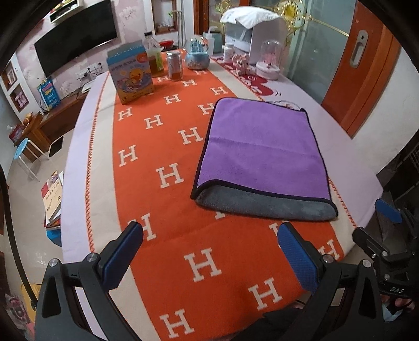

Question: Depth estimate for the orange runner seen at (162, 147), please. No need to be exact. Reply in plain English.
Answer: Along the camera's viewing axis, the orange runner seen at (162, 147) is 34 cm out.

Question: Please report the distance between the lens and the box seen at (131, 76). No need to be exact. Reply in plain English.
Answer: The photo places the box seen at (131, 76) at a depth of 38 cm.

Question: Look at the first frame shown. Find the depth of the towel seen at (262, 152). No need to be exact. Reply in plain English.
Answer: The towel seen at (262, 152) is at a depth of 33 cm.

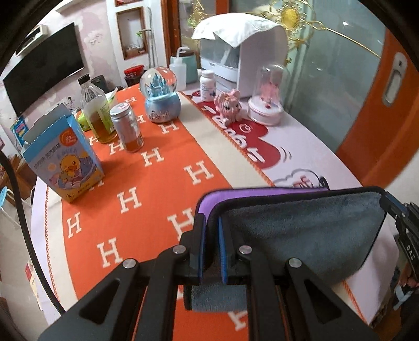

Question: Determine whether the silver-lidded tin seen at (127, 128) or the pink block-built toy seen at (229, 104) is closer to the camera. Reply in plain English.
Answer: Comparing how far the silver-lidded tin seen at (127, 128) and the pink block-built toy seen at (229, 104) are from the camera, the nearer is the silver-lidded tin.

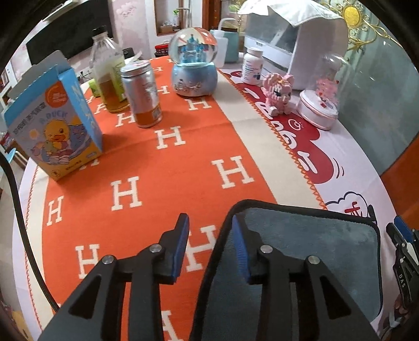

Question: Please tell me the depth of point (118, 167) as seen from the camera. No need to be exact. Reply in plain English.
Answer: The estimated depth of point (118, 167) from the camera is 22 cm.

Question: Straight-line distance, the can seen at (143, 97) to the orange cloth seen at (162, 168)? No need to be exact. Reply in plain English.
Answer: Measured point to point, the can seen at (143, 97) and the orange cloth seen at (162, 168) are 12 cm apart.

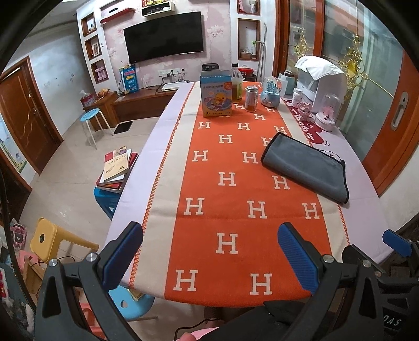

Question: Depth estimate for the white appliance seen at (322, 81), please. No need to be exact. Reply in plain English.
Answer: The camera sees the white appliance seen at (322, 81) at a depth of 52 cm.

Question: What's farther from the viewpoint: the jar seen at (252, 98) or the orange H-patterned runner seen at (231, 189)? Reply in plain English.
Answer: Of the jar seen at (252, 98) and the orange H-patterned runner seen at (231, 189), the one farther from the camera is the jar.

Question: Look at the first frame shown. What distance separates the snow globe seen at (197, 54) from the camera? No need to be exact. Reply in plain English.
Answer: The photo places the snow globe seen at (197, 54) at a depth of 49 cm.

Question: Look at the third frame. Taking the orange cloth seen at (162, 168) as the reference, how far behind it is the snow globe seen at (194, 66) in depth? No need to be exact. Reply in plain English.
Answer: The depth offset of the snow globe seen at (194, 66) relative to the orange cloth seen at (162, 168) is 4 cm.

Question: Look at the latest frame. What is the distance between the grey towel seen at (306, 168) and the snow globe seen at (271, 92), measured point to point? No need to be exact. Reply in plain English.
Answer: The distance separating the grey towel seen at (306, 168) and the snow globe seen at (271, 92) is roughly 44 cm.

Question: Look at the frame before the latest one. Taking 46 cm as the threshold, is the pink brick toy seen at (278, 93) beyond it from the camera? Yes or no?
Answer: no

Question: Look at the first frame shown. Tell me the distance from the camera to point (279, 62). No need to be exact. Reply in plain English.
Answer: The distance from the camera to point (279, 62) is 49 cm.

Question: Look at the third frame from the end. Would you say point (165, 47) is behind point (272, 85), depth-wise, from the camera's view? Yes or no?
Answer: yes

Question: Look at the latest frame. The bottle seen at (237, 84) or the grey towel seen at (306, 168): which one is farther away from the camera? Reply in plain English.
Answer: Between the bottle seen at (237, 84) and the grey towel seen at (306, 168), the object deeper in the scene is the bottle.

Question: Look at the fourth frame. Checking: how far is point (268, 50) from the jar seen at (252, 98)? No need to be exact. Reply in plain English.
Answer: Point (268, 50) and the jar seen at (252, 98) are 164 cm apart.

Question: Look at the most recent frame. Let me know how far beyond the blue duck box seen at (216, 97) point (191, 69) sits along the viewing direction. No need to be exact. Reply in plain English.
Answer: The front-to-back separation from the blue duck box seen at (216, 97) back to point (191, 69) is 137 cm.

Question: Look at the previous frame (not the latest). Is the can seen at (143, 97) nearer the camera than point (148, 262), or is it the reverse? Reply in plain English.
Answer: Measured from the camera, the closer of the can seen at (143, 97) and point (148, 262) is point (148, 262).

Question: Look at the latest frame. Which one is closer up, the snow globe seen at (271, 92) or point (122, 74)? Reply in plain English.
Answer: Between the snow globe seen at (271, 92) and point (122, 74), the one more in the foreground is the snow globe seen at (271, 92).

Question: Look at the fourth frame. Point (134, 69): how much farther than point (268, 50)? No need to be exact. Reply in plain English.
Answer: Measured from the camera, point (134, 69) sits behind point (268, 50) by 38 cm.

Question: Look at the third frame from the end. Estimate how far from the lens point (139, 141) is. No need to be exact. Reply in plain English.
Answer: Point (139, 141) has a depth from the camera of 35 cm.

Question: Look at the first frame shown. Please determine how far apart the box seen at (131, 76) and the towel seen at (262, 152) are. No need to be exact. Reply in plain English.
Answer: Measured point to point, the box seen at (131, 76) and the towel seen at (262, 152) are 43 cm apart.

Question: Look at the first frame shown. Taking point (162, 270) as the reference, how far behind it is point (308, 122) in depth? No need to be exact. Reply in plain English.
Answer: Relative to the camera, point (308, 122) is deeper than point (162, 270) by 18 cm.

